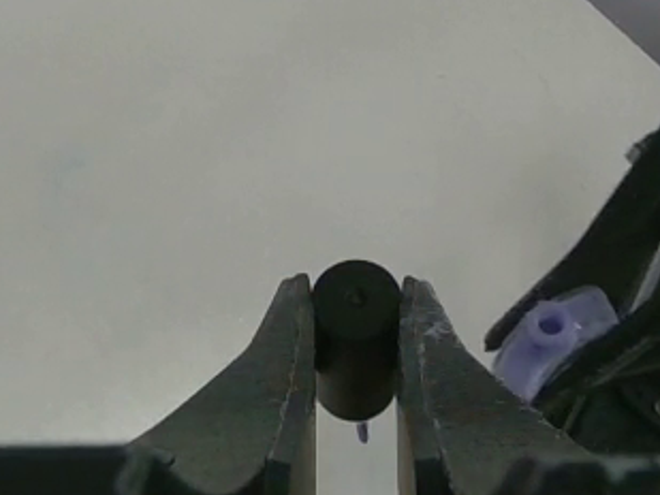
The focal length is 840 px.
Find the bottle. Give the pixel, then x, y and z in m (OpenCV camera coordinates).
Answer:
[550, 336], at (0.063, 0.025, 0.237)

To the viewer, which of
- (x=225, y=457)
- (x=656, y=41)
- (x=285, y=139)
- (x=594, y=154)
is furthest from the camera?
(x=656, y=41)

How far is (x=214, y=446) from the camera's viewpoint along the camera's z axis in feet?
0.26

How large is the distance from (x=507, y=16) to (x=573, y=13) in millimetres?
83

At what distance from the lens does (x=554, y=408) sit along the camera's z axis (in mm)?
252

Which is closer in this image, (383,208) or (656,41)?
(383,208)

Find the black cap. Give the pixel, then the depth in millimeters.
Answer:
(355, 329), 130 millimeters

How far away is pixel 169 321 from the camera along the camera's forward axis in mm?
464

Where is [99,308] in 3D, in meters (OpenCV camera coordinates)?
(-0.121, 0.032, 0.452)

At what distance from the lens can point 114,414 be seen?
0.43m

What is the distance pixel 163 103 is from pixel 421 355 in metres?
0.45

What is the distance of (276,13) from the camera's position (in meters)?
0.59

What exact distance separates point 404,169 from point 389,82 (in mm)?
75

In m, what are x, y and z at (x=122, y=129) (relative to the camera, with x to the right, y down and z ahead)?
(-0.123, -0.071, 0.504)

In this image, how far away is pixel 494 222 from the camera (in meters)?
0.59

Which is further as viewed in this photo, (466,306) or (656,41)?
(656,41)

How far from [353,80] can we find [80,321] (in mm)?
264

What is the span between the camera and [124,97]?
0.51 m

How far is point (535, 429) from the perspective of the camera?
0.08 meters
